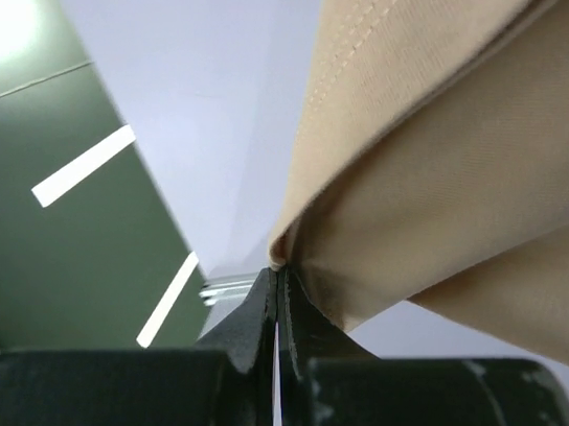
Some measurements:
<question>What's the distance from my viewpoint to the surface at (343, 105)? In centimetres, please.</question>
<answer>Approximately 12.8 centimetres.</answer>
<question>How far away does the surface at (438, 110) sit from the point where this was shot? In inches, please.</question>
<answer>The surface at (438, 110) sits about 5.8 inches away.</answer>
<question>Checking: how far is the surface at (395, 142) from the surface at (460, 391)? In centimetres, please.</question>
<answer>That's roughly 12.7 centimetres.</answer>
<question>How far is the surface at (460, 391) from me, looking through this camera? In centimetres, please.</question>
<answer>The surface at (460, 391) sits about 3.1 centimetres away.</answer>
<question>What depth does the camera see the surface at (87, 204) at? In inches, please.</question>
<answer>Looks like 32.1 inches.</answer>
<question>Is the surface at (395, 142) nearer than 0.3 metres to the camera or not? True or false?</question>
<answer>true</answer>
